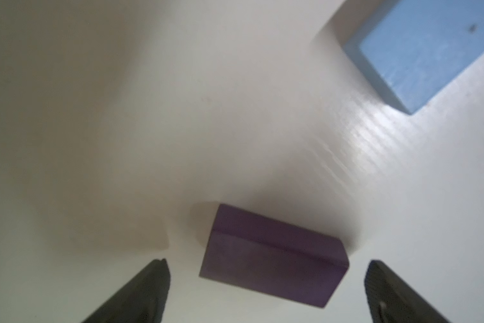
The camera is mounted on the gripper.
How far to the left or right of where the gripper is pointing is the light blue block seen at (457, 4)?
I'd say 49 millimeters to the right.
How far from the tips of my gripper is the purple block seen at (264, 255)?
It measures 11 millimeters.
